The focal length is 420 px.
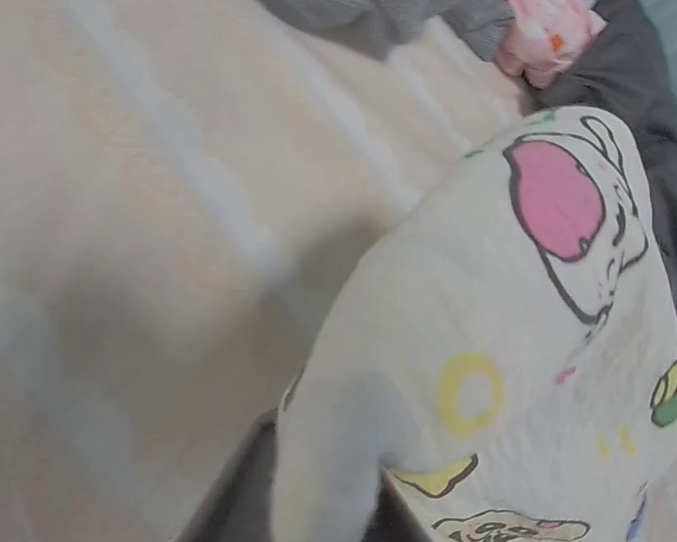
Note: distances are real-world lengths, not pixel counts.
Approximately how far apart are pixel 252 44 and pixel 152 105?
60mm

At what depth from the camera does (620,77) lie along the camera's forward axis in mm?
268

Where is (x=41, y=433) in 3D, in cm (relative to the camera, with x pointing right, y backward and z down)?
(-7.2, -9.0, 4.3)

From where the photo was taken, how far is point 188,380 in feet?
0.385

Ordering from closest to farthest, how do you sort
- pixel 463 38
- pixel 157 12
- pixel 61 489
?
1. pixel 61 489
2. pixel 157 12
3. pixel 463 38

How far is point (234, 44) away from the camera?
0.517 feet

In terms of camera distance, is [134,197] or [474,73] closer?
[134,197]

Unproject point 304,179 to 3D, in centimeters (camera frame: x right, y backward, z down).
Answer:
(-1.3, -16.2, -3.6)

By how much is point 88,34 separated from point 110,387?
11.8cm

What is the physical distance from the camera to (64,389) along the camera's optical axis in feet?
0.316

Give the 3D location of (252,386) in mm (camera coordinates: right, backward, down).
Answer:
(-26, -129, 36)

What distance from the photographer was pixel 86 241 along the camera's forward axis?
0.354ft

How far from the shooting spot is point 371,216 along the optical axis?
180mm

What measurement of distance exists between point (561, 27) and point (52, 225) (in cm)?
36.2

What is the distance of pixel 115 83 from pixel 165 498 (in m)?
0.129

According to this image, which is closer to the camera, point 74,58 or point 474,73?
point 74,58

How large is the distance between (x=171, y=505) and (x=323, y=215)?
0.111 m

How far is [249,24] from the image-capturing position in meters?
0.166

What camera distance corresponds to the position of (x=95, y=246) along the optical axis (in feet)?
0.358

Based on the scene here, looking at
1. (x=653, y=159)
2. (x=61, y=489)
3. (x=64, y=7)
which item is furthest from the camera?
(x=653, y=159)

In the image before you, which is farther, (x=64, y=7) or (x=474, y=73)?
(x=474, y=73)

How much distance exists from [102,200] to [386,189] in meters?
0.122

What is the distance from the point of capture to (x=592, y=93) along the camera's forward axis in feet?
0.906
